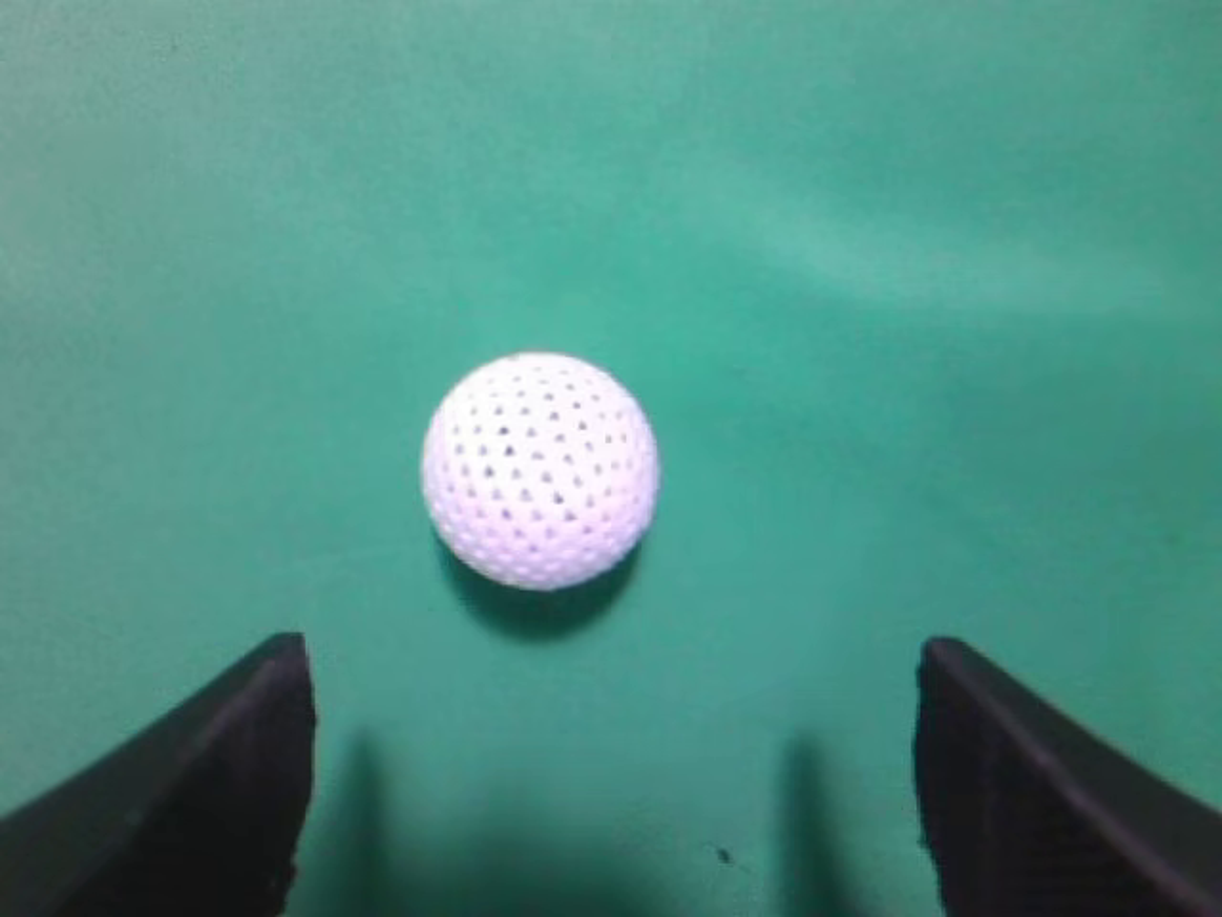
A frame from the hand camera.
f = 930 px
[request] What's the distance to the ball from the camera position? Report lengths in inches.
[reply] 5.5
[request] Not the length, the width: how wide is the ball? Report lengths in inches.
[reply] 1.5
